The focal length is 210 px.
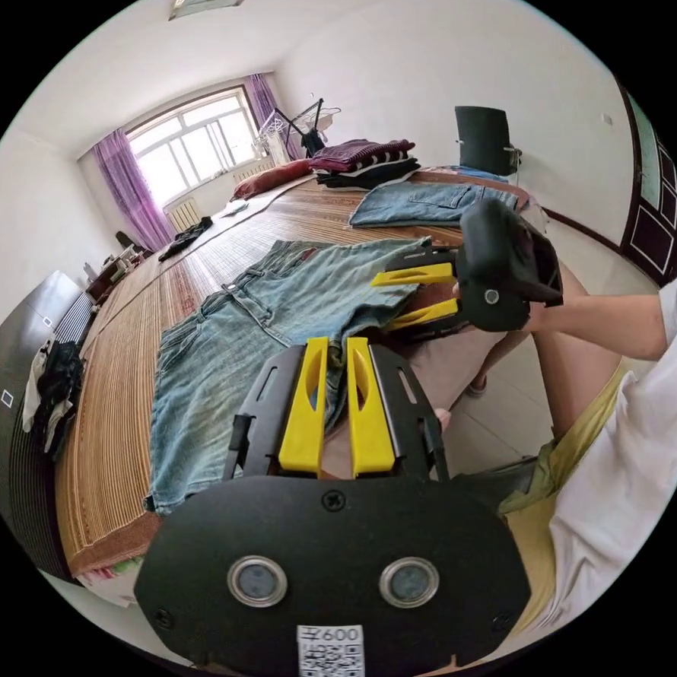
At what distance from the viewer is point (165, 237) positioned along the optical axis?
3.142m

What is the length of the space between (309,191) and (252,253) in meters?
0.732

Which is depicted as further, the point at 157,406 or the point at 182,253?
the point at 182,253

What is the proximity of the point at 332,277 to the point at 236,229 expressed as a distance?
90.7 cm

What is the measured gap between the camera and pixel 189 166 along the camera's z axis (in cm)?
289.2

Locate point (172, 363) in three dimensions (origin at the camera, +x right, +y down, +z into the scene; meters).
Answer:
(-0.408, 0.063, 0.434)

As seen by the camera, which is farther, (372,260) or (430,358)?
(372,260)

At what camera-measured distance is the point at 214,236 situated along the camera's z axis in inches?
42.87

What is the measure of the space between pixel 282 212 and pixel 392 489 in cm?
119.5

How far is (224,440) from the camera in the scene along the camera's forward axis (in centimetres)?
29.3

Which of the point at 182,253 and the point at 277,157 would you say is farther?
the point at 277,157

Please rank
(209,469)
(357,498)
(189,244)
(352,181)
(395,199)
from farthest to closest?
(189,244)
(352,181)
(395,199)
(209,469)
(357,498)

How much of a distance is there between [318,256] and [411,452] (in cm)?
55.1

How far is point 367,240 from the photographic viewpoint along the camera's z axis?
584 mm

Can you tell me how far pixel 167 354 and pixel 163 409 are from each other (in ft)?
0.577

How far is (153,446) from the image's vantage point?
300 mm

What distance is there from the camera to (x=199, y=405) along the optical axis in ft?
1.106

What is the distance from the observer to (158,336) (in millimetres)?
564

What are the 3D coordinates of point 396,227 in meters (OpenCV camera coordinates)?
(0.179, -0.340, 0.596)

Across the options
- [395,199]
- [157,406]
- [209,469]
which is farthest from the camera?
[395,199]

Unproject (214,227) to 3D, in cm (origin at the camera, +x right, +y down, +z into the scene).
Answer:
(-88.2, -80.0, 127.4)

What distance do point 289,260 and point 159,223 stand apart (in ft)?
14.956

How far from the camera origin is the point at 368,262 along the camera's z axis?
47.7 cm
